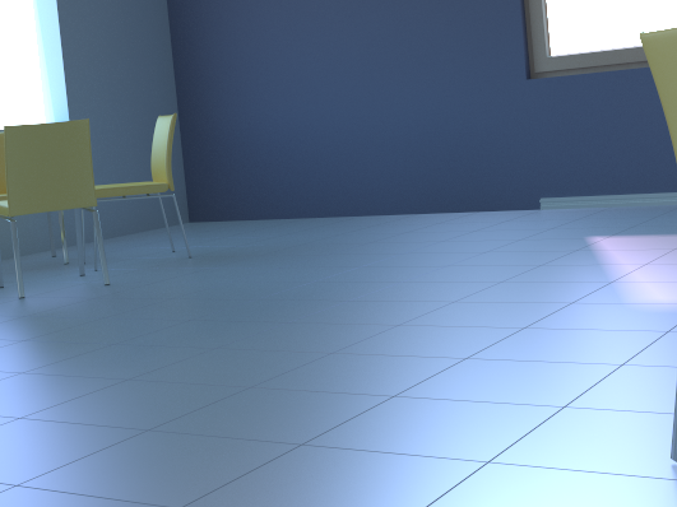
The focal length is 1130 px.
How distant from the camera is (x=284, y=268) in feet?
15.6

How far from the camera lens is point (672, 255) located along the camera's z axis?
4.08 meters

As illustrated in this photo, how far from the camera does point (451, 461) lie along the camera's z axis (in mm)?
1983

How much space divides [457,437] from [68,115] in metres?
4.99

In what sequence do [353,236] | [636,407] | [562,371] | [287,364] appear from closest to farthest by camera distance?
[636,407]
[562,371]
[287,364]
[353,236]

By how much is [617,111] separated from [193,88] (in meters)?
2.85

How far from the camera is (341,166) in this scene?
682 centimetres

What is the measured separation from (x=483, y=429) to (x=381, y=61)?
4.63m

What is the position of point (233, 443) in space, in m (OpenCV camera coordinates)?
(-0.20, 0.37, 2.22)

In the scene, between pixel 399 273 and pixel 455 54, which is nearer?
pixel 399 273

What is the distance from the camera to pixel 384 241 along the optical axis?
537 centimetres

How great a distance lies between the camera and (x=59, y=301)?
441 cm

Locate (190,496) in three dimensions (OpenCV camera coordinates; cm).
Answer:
(-25, 41, 194)

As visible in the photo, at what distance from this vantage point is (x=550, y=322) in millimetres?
3087

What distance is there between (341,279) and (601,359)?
69.5 inches

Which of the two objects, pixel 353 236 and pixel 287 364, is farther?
pixel 353 236

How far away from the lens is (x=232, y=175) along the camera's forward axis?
7271 millimetres

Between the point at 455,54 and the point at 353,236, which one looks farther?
the point at 455,54

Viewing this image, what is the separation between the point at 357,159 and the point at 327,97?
43cm

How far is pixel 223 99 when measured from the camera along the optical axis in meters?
7.22

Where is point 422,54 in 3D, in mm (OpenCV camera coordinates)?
(481, -1141, 6401)

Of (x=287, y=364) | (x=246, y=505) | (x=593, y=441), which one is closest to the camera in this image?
(x=246, y=505)

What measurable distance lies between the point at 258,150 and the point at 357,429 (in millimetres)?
5024
